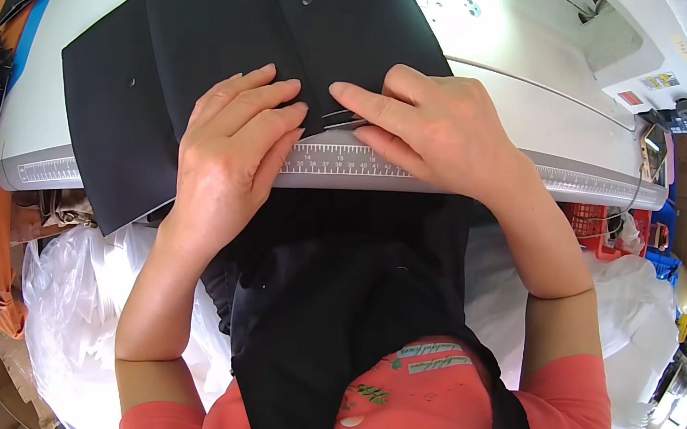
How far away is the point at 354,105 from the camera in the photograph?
18.3 centimetres

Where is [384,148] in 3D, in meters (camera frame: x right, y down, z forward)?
(0.029, -0.047, 0.198)

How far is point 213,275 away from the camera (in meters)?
0.441

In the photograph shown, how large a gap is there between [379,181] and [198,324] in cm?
41.9

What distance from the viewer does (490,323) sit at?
44.5 cm

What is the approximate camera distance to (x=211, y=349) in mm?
434

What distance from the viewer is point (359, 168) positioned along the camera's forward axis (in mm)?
226

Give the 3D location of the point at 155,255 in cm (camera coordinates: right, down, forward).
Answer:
(-15.1, 3.4, 19.2)

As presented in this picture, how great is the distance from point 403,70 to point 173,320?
0.288 m

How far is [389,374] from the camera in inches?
8.64

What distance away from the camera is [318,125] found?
0.210m

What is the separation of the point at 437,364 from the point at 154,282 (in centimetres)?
25.3

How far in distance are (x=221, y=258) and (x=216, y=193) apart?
310mm

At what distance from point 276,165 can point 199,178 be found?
0.056 metres

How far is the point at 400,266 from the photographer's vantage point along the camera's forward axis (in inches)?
14.86

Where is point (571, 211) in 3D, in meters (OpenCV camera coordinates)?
(0.577, -0.007, 0.548)

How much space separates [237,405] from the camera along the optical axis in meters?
0.177

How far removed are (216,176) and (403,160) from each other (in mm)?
123
